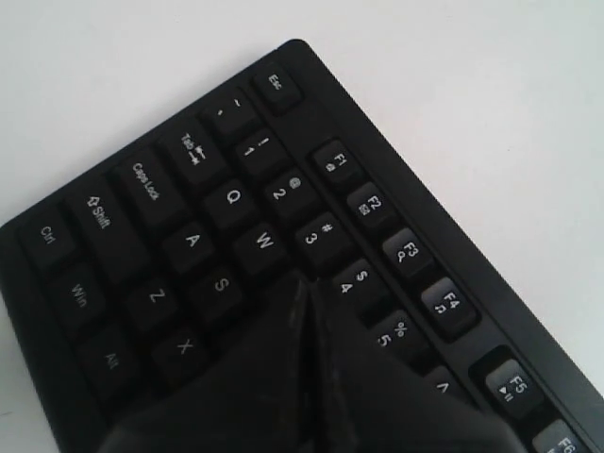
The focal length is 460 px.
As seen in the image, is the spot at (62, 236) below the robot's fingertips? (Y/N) N.
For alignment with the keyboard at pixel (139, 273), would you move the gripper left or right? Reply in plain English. The keyboard at pixel (139, 273) lies to the gripper's left.
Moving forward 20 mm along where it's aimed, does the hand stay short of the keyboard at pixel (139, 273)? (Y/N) Y
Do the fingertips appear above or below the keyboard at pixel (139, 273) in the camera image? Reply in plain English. The fingertips appear below the keyboard at pixel (139, 273) in the camera image.
